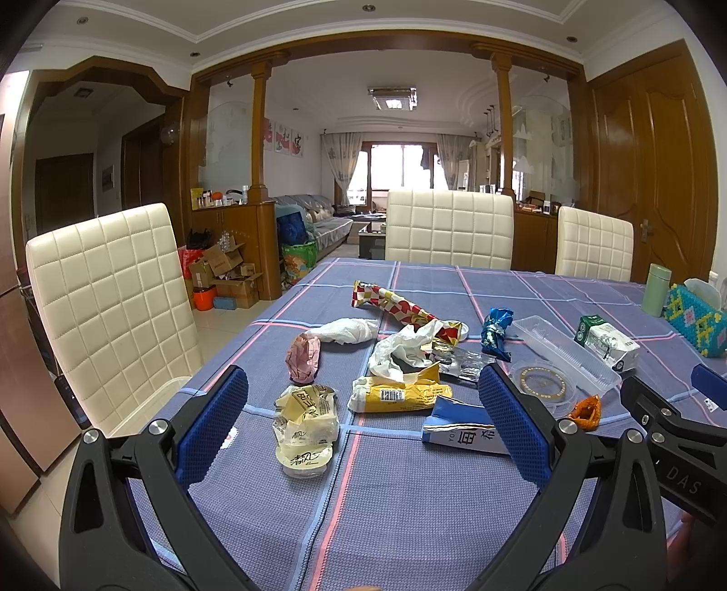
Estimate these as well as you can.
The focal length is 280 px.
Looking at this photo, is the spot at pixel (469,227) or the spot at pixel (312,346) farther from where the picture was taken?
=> the spot at pixel (469,227)
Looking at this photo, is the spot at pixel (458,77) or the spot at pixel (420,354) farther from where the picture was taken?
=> the spot at pixel (458,77)
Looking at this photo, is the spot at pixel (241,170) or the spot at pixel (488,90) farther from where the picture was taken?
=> the spot at pixel (488,90)
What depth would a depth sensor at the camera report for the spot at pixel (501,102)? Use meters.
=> ~1.63 meters
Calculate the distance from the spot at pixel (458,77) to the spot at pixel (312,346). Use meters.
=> ~3.77 meters
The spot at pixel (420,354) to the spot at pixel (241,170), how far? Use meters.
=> ~2.63 meters
